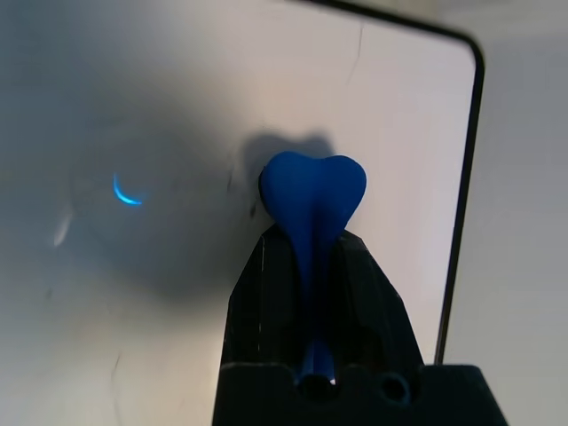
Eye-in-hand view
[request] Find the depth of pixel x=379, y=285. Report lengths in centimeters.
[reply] 9.2 centimeters
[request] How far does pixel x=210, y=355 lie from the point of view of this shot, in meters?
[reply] 0.143 meters
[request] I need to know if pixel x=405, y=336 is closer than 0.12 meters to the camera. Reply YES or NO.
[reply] YES
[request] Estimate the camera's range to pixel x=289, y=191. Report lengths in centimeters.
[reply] 11.3 centimeters
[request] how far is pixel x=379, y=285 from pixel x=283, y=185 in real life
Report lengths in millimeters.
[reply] 43 millimeters
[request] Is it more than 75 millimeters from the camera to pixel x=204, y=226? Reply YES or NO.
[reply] YES
